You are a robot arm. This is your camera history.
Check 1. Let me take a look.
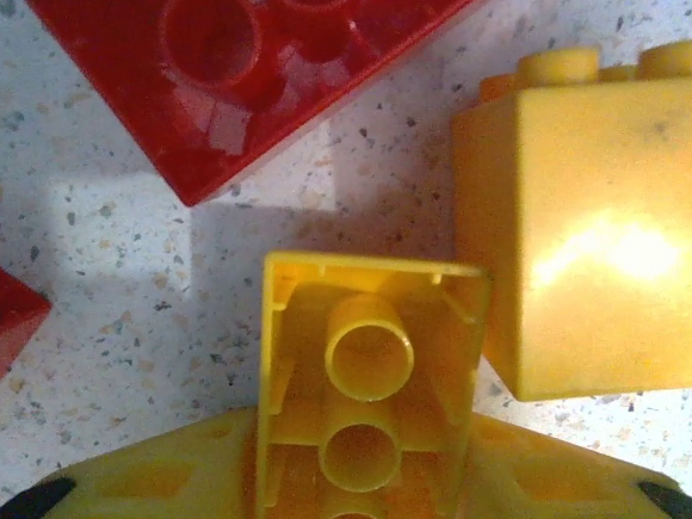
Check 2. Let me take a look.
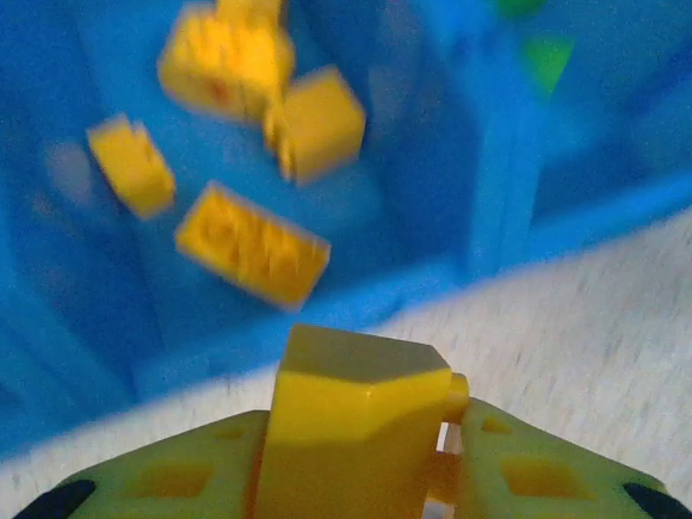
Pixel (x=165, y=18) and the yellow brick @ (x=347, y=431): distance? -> about 27.5 cm
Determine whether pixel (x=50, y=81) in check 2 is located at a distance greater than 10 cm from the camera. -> yes
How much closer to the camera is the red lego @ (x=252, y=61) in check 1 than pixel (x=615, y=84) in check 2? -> 20.9 cm
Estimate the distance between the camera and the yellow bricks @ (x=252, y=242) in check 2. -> about 21.5 cm
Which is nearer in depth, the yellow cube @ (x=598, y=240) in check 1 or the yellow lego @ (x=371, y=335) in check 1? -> the yellow cube
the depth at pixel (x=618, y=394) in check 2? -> about 23.0 cm
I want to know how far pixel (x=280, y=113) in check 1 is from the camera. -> about 7.0 cm
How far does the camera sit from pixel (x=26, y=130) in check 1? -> about 8.0 cm
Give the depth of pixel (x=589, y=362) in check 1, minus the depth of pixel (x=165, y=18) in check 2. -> -20.7 cm
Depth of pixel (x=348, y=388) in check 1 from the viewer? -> about 6.9 cm
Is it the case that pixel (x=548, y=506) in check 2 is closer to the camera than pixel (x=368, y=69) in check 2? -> yes
